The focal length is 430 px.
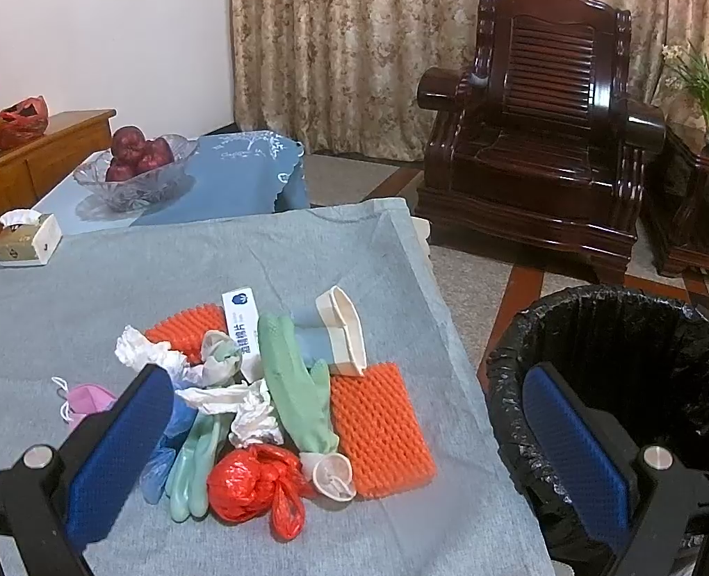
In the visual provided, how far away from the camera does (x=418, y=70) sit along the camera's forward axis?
79.67 inches

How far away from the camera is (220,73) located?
2335 mm

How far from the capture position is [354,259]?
56.7cm

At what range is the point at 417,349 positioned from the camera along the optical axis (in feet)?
1.39

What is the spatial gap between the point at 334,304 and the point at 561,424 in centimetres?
29.9

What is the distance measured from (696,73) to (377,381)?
1.74 meters

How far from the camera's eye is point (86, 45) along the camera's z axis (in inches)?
56.17

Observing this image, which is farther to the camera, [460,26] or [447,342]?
[460,26]

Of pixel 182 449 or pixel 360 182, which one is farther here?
pixel 360 182

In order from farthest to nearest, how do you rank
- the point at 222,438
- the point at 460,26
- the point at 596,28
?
1. the point at 460,26
2. the point at 596,28
3. the point at 222,438

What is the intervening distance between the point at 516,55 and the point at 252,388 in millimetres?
1855

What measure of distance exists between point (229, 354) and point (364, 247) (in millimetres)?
304

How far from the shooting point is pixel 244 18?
2210 millimetres

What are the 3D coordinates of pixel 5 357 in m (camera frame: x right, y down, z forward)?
(-0.448, 0.102, 0.410)

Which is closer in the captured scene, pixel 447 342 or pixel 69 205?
pixel 447 342

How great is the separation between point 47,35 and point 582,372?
2.10 m

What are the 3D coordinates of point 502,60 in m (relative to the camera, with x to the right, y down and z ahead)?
(0.660, -0.988, 1.613)

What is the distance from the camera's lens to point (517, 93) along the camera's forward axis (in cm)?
163.7

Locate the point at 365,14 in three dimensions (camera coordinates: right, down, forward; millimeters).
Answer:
(66, -1451, 1949)

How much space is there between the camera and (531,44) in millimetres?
1536

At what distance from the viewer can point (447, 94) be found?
1263 millimetres

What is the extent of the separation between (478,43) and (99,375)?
1.86 m

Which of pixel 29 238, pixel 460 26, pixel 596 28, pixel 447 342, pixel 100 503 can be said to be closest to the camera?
pixel 100 503
